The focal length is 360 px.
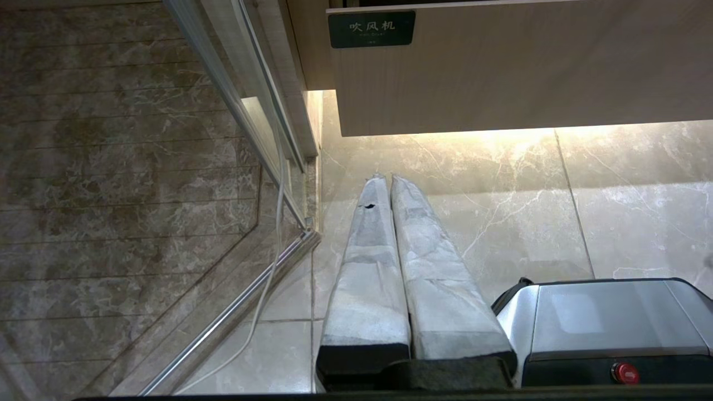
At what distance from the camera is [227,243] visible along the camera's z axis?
768mm

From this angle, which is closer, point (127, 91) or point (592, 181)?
point (592, 181)

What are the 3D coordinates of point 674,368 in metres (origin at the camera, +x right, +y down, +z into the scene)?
(0.426, 0.203, 0.463)

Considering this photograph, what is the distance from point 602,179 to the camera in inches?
31.93

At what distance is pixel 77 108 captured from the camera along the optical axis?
35.70 inches

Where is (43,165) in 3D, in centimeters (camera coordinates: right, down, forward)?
(-71.0, -10.9, 84.9)

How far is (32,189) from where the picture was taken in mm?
826

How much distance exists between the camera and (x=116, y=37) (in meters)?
0.98

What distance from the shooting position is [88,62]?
956mm

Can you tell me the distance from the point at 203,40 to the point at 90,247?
0.68 meters

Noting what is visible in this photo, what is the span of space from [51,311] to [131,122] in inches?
17.73

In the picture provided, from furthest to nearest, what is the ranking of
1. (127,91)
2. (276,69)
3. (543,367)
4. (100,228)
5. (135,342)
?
(127,91) → (100,228) → (135,342) → (276,69) → (543,367)

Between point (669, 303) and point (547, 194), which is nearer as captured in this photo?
point (669, 303)

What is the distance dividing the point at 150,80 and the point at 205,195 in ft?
1.23

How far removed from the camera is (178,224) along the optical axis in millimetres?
783

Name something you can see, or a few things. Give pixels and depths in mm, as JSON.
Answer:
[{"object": "floor", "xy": [557, 212], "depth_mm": 790}]

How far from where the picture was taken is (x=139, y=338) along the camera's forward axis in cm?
69.8

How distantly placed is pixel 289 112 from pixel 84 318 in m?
0.57
